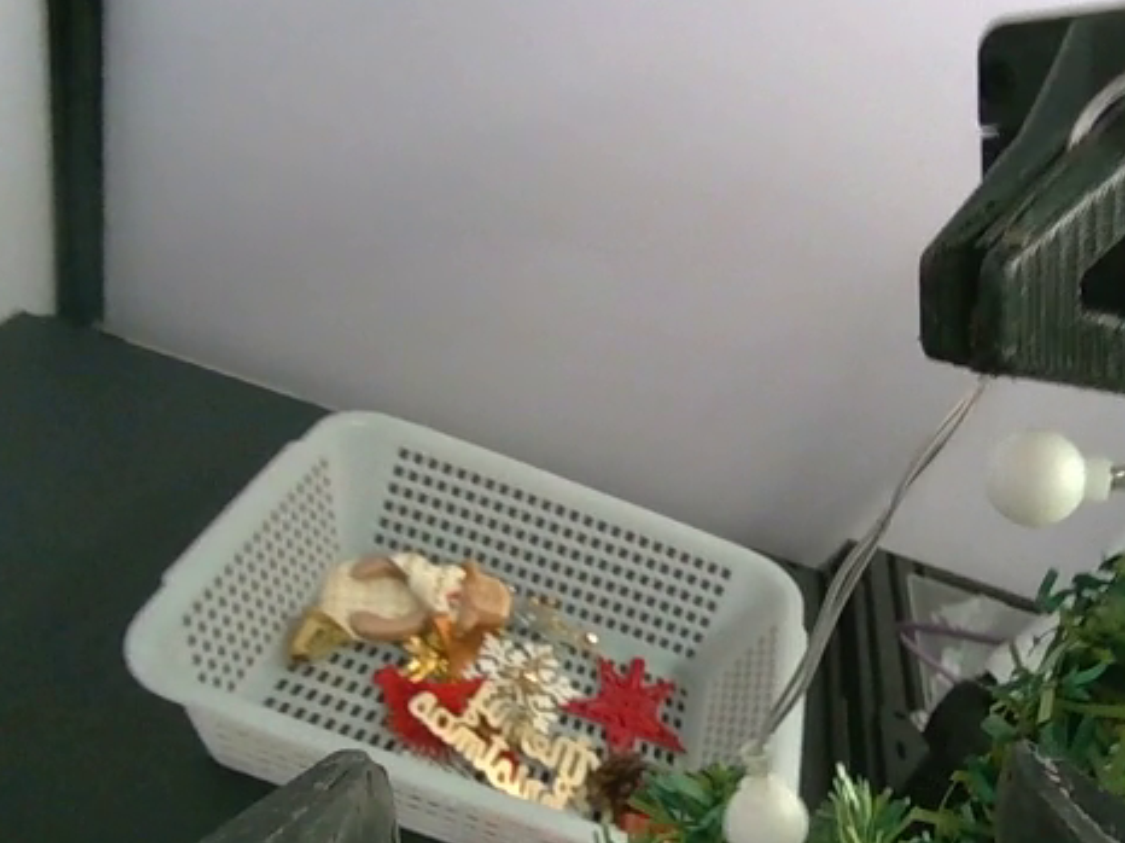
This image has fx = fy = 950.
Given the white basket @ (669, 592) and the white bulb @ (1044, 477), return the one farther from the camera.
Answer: The white basket
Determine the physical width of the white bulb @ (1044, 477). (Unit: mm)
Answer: ~14 millimeters
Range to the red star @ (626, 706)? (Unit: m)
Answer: ~0.649 meters
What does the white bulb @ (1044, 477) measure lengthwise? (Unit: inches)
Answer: ~0.8 inches
